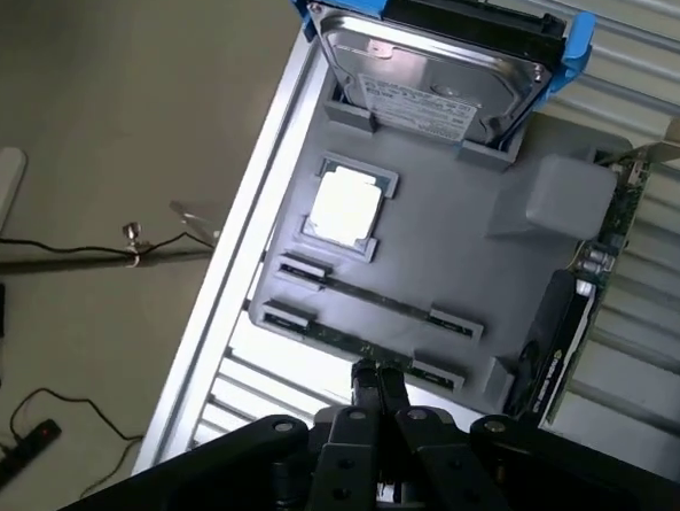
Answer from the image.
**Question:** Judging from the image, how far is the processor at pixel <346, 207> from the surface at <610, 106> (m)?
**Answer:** 0.193 m

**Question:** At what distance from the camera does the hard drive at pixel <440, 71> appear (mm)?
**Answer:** 188 mm

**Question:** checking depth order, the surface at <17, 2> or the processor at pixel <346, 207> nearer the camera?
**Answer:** the processor at pixel <346, 207>

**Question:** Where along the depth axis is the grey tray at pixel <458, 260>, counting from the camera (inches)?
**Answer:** 12.2 in

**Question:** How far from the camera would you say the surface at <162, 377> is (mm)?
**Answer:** 1232 mm

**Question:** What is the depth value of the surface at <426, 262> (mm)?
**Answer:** 313 mm

